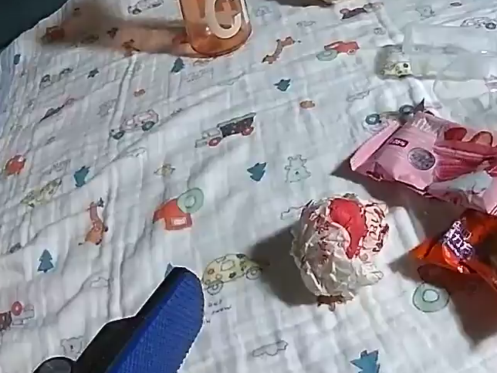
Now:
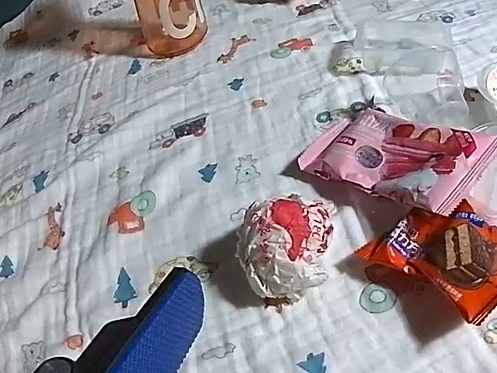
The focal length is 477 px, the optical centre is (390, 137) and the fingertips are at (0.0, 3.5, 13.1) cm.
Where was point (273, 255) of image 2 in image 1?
[331, 253]
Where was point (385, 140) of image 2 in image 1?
[437, 143]
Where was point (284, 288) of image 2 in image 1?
[340, 286]
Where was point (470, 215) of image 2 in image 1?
out of view
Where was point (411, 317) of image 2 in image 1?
[464, 316]
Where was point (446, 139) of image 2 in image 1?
out of view
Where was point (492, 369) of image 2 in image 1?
out of view
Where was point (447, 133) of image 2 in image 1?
out of view
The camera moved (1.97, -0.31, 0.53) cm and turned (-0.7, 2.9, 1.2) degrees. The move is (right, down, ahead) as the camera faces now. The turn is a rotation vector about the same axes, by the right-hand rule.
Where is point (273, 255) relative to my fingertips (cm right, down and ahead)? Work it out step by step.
Same point in image 1: (331, 253)
Lens distortion: too large to triangulate
Depth ≈ 25.0 cm
Right of the camera ≈ -6.4 cm
Down from the camera ≈ 6.4 cm
From the fingertips = (right, down, depth) - fingertips = (-6.4, 6.4, 25.0) - (0.0, 3.5, 13.1) = (-6.4, 2.9, 11.9) cm
Would closing now pinch that exact spot? no
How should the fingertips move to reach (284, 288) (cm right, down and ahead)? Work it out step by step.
Same point in image 1: (340, 286)
Lens distortion: too large to triangulate
Depth ≈ 25.8 cm
Right of the camera ≈ -6.1 cm
Down from the camera ≈ 8.6 cm
From the fingertips = (right, down, depth) - fingertips = (-6.1, 8.6, 25.8) - (0.0, 3.5, 13.1) = (-6.1, 5.1, 12.7) cm
Would closing now pinch that exact spot? no
